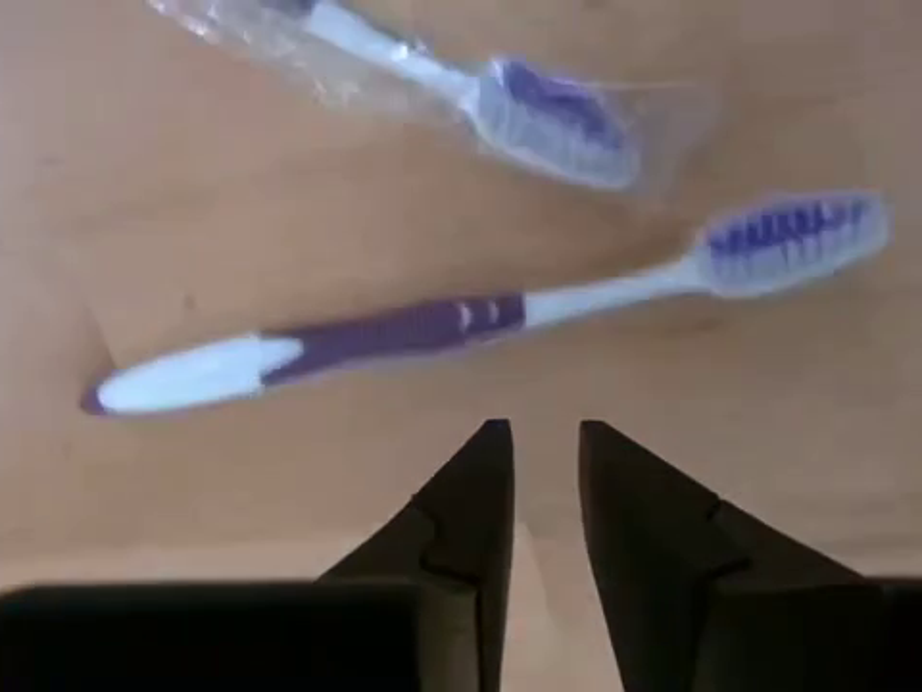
| TCP correction for the wrapped toothbrush at (456, 77) | left by 0.017 meters, up by 0.061 meters |
| up-down alignment to the purple-handled toothbrush at (456, 329), tool frame | up by 0.012 meters |
| lateral correction for the purple-handled toothbrush at (456, 329) | left |
